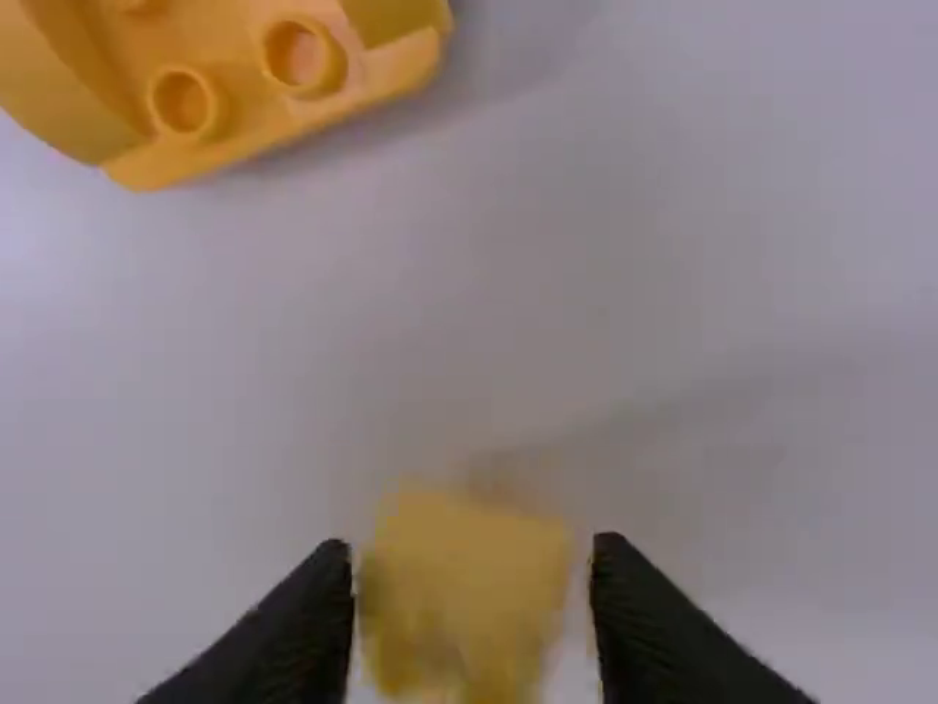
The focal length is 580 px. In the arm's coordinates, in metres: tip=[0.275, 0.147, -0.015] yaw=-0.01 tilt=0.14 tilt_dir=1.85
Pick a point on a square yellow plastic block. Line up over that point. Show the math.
Square yellow plastic block: at (463, 578)
Spot straight below the gripper: (475, 569)
Gap right in the picture: about -0.002 m
Gap up in the picture: about 0.003 m
Picture right, in the arm's axes = (cos(yaw), sin(yaw)) = (cos(-0.01), sin(-0.01)) = (1.000, -0.010)
Picture up, in the arm's axes = (-sin(yaw), cos(yaw)) = (0.010, 1.000)
Move = gap right * picture right + gap up * picture up = -0.002 * (1.000, -0.010) + 0.003 * (0.010, 1.000) = (-0.002, 0.003) m
Goal = tip + move = (0.275, 0.147) + (-0.002, 0.003) = (0.273, 0.150) m
Length of the move = sqrt((-0.002)^2 + 0.003^2) = 0.004 m
Already lined up (within 0.02 m)? 0.004 < 0.02, so yes
